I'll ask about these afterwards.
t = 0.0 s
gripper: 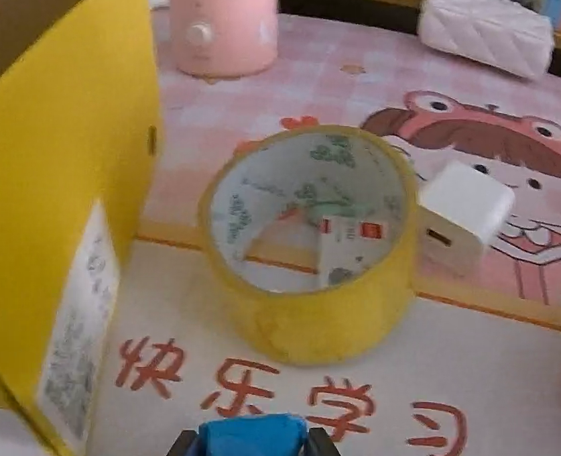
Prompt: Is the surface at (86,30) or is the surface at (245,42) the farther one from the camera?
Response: The surface at (245,42) is the more distant one.

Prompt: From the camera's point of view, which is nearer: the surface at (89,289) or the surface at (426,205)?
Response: I'd say the surface at (89,289).

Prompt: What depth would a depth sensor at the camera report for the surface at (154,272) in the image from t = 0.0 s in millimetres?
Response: 221 mm from the camera.

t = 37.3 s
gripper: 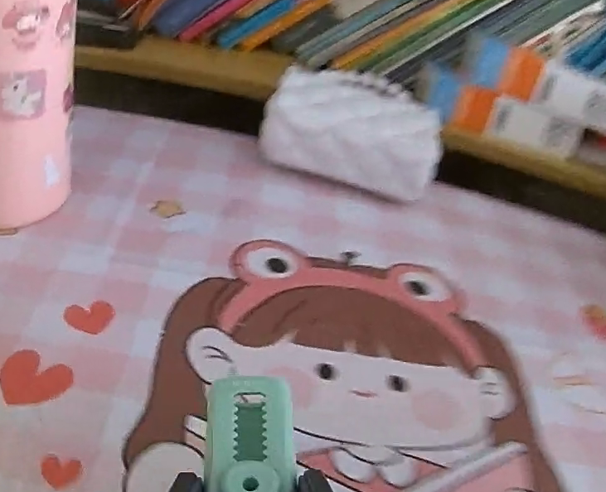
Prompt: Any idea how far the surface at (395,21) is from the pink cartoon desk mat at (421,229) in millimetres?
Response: About 211 mm.

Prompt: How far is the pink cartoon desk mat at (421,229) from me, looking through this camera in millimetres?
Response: I'd estimate 437 mm.

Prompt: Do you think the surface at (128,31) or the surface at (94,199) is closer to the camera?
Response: The surface at (94,199).

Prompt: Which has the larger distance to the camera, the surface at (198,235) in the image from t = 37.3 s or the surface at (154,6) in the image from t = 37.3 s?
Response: The surface at (154,6) in the image from t = 37.3 s, it's more distant.

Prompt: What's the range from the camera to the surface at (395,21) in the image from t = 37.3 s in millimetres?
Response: Its depth is about 528 mm.

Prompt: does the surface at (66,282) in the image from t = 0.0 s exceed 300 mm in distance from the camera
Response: no

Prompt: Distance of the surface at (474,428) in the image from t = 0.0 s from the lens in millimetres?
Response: 167 mm from the camera.

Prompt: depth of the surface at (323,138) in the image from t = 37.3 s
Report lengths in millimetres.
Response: It's about 424 mm away.

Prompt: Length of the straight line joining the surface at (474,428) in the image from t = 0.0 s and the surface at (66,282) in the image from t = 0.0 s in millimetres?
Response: Close to 154 mm.

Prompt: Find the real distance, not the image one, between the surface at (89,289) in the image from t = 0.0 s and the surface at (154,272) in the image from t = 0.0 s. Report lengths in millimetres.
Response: I'd say 53 mm.

